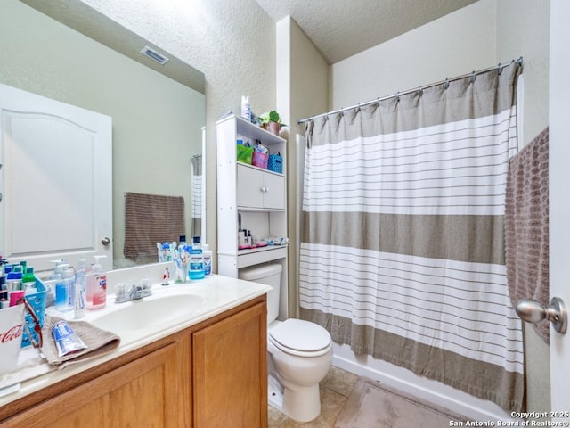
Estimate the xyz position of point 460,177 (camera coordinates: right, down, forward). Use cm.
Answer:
(106, -22, 138)

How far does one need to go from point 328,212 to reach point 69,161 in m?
1.52

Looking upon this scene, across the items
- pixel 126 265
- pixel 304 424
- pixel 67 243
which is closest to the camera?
pixel 67 243

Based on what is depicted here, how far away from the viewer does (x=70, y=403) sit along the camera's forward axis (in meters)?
0.51

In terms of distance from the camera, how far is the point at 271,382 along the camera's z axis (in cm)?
152

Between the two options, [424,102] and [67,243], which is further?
[424,102]

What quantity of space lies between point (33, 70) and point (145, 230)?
2.27ft

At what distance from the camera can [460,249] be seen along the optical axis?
135 centimetres

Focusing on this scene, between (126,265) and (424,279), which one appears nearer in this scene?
(126,265)

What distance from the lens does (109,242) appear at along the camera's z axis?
38.9 inches

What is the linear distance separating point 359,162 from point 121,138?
1454 millimetres

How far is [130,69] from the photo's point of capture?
107 cm

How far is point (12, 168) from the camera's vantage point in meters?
0.77

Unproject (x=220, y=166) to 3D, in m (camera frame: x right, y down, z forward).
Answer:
(-0.40, -0.29, 1.42)

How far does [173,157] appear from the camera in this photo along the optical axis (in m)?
1.23

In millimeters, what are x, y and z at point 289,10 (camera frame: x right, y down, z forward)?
(31, -1585, 1784)

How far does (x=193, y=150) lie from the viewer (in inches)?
51.8

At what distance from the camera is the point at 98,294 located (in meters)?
0.84

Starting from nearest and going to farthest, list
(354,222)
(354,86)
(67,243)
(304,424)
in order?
(67,243)
(304,424)
(354,222)
(354,86)

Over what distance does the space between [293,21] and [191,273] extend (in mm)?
2073

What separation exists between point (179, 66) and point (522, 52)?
5.85 ft

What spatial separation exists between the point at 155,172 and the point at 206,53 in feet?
2.66
